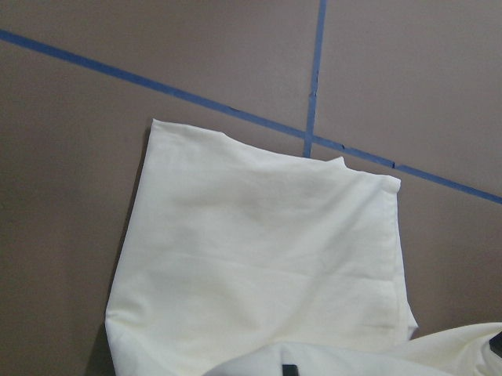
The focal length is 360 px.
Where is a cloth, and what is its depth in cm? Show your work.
Pixel: (255, 248)
Edges: (122, 247), (400, 247)
Span in the image = 400 - 122 = 278 px
Physical span: about 29.9 cm
Distance = focal length * physical span / span in the image = 360 * 29.9 / 278 = 38.7 cm
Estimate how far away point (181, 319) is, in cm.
32.1
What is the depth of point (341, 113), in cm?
44.7
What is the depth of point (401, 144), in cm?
46.3
